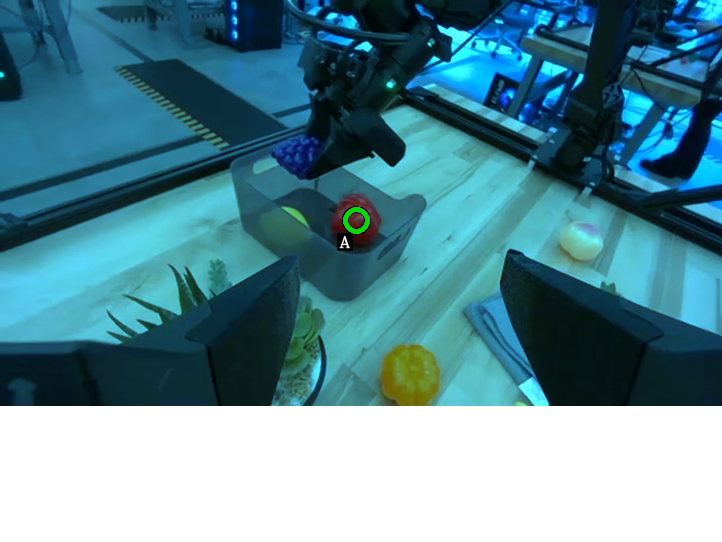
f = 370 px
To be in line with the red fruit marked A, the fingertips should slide 2.1 cm left.
